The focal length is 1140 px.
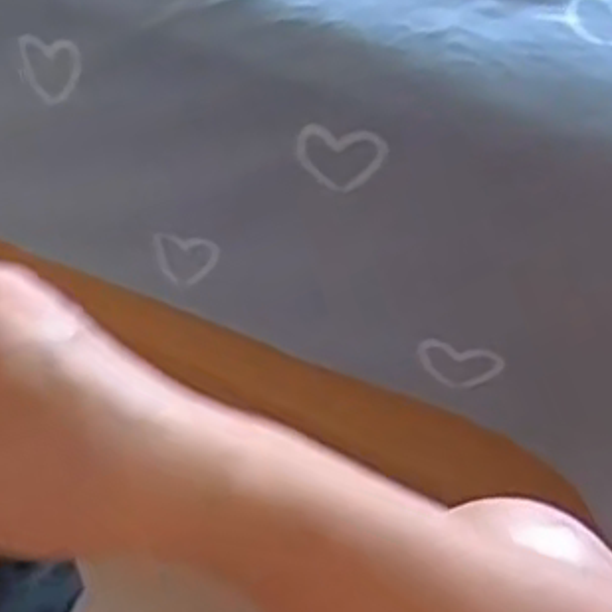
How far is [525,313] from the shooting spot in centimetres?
60.3

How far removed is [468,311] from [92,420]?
1.181ft

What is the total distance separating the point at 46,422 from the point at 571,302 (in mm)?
357

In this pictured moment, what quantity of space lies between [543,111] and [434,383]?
19.2cm

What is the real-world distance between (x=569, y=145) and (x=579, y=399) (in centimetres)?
14.9

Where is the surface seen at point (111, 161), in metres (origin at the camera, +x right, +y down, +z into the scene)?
(-0.113, -0.085, 0.673)

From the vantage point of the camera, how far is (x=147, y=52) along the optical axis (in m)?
0.619

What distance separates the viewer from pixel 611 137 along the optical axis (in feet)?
1.711

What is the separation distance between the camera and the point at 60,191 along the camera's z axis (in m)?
0.730

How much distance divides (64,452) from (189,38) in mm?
357

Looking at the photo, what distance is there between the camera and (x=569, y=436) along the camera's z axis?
2.066 feet

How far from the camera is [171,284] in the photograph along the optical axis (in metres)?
0.706

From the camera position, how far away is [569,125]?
52.9 cm

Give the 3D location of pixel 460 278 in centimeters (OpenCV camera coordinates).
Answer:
(8.3, -1.5, 61.3)

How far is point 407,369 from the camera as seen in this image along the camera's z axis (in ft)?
2.180

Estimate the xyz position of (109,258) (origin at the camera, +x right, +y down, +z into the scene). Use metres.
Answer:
(-0.125, -0.031, 0.737)

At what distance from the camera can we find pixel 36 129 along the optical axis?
0.702 meters
